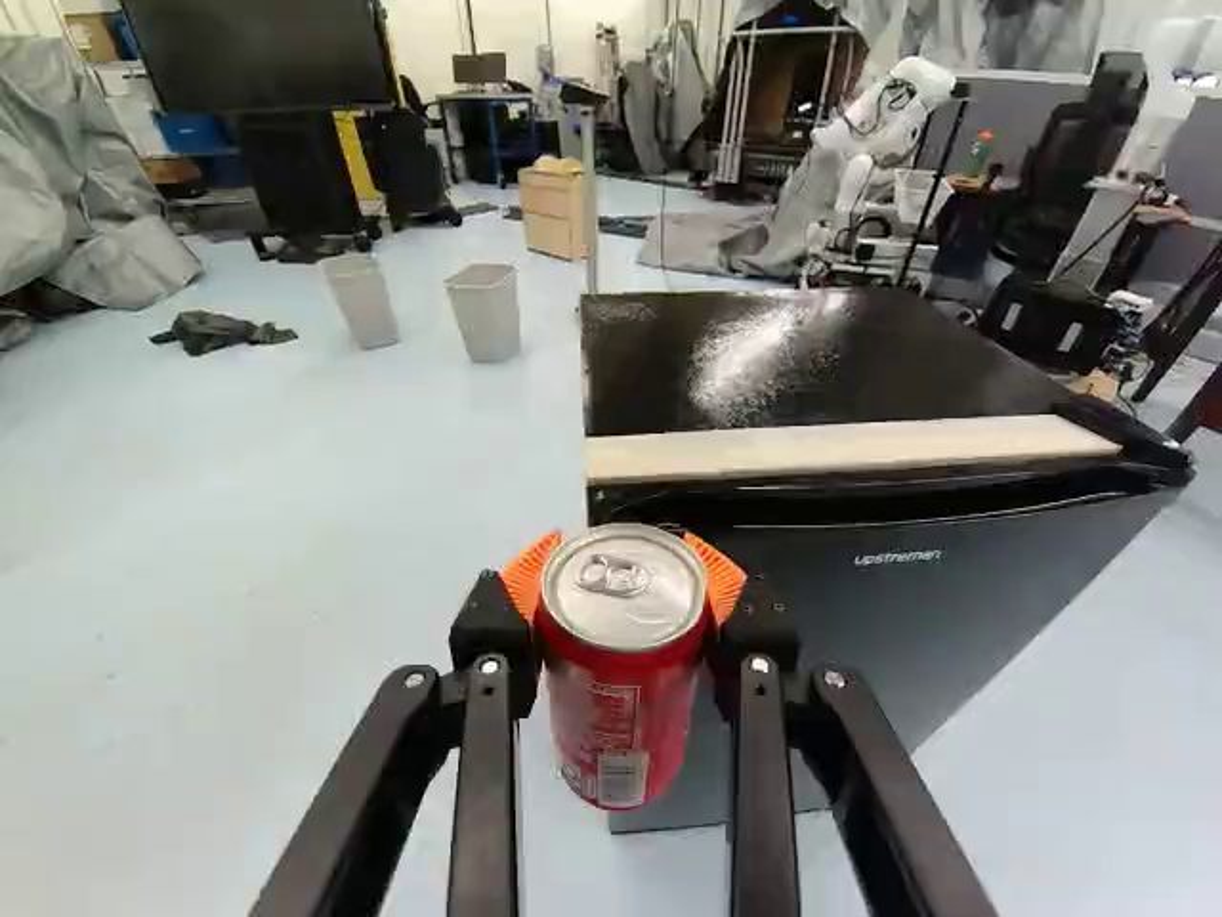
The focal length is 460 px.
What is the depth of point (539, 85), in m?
6.335
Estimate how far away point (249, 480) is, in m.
1.521
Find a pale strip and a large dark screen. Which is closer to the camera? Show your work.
Pale strip: at (841, 449), depth ≈ 35.8 cm
Large dark screen: at (251, 54), depth ≈ 257.2 cm
Compare the depths: 35.8 < 257.2
Closer: pale strip
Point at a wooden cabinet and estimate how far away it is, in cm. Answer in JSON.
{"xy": [556, 214], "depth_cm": 335.2}
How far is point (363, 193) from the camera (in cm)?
417.4
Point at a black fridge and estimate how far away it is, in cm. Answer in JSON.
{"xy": [890, 621], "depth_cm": 42.0}
